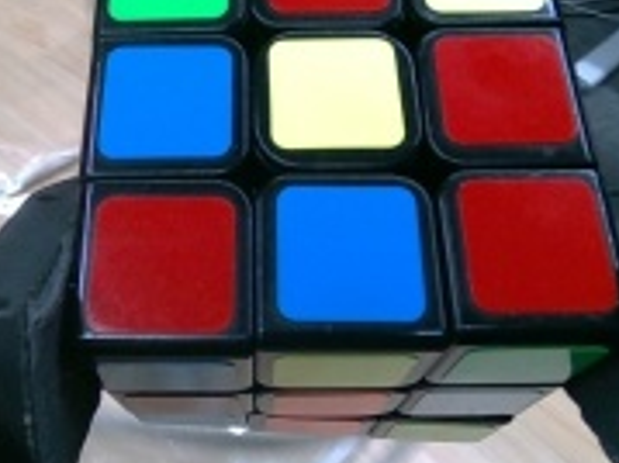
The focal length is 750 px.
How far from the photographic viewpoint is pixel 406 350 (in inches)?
3.06

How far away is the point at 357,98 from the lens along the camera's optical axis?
85 mm

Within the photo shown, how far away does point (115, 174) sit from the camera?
3.17 inches

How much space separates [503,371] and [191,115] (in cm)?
4.5

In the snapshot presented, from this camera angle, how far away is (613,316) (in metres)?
0.078

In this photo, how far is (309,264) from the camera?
78 mm

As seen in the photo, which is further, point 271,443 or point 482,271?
point 271,443

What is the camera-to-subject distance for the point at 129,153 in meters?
0.081

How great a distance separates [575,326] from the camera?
3.07 inches

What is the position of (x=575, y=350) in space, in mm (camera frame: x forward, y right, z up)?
(80, 27, -12)

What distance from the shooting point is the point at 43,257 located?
76 millimetres

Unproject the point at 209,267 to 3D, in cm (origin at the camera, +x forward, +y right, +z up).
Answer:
(7.7, -1.0, -0.4)

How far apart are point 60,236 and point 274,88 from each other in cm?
2.9

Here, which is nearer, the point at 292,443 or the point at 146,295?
the point at 146,295

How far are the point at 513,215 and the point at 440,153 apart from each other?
0.40 inches

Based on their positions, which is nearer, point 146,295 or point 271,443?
point 146,295

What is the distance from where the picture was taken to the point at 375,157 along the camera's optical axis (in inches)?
3.27

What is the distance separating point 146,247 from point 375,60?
0.034 metres

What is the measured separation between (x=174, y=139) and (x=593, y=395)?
2.17 inches

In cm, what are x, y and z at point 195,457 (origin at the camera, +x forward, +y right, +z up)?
(34.6, -5.2, -10.2)
